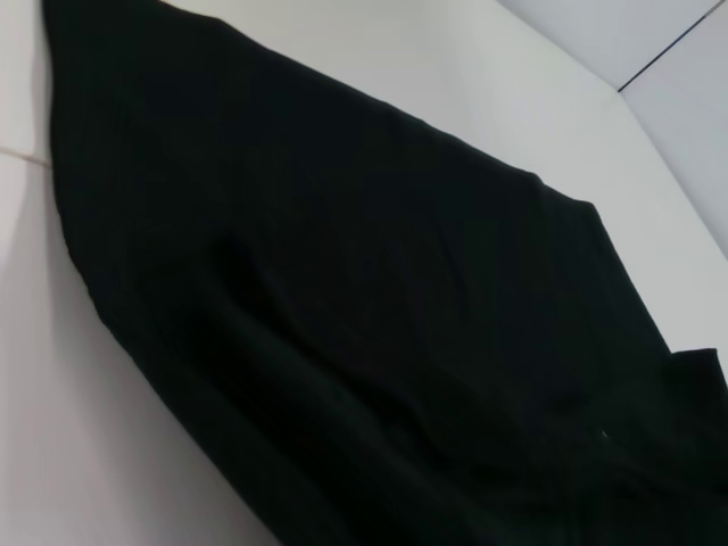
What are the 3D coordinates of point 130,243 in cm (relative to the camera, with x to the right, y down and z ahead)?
(-9.3, -1.4, 28.6)

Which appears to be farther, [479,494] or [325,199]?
[325,199]

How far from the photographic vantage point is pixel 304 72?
18.43 inches

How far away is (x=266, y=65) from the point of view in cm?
44.2

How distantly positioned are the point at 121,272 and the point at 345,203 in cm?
16.0

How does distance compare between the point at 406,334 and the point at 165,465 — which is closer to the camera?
the point at 165,465

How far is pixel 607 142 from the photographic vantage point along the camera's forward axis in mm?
878

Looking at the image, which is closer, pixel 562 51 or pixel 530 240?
pixel 530 240

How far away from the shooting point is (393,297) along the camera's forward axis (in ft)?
1.244

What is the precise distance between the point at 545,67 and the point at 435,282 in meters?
0.591

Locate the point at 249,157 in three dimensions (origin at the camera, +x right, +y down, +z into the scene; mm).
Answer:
(-57, -64, 372)

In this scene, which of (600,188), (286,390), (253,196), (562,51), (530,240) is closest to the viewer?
(286,390)

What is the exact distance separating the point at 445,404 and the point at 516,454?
5.1 cm

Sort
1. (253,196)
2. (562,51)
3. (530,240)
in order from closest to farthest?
(253,196)
(530,240)
(562,51)

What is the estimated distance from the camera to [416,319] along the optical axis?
1.245ft

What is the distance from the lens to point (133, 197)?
0.999 feet

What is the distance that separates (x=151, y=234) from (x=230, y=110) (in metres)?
0.119

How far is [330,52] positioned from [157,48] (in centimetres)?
17.1

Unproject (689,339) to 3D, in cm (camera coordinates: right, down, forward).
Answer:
(31.2, 5.8, 65.4)

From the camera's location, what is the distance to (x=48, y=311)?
250mm

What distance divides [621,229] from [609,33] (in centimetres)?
43.7

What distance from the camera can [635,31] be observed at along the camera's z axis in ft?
3.344

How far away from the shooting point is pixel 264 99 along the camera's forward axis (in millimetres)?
416
